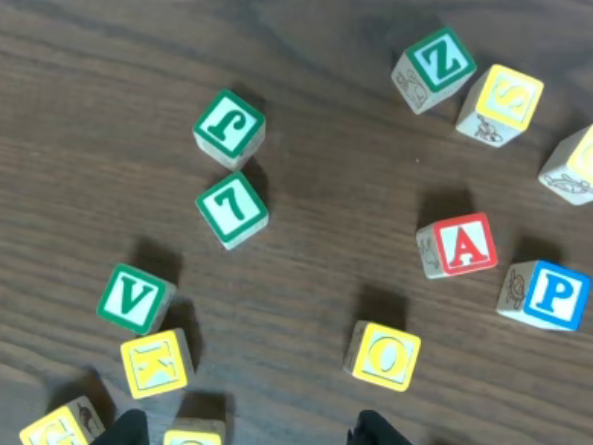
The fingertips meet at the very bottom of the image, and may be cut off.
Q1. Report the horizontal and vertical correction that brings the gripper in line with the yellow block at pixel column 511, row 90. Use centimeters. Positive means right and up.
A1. [14.4, 3.9]

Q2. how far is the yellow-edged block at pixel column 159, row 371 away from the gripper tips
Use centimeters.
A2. 17.1

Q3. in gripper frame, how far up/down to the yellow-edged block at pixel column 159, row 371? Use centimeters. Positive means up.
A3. -9.2

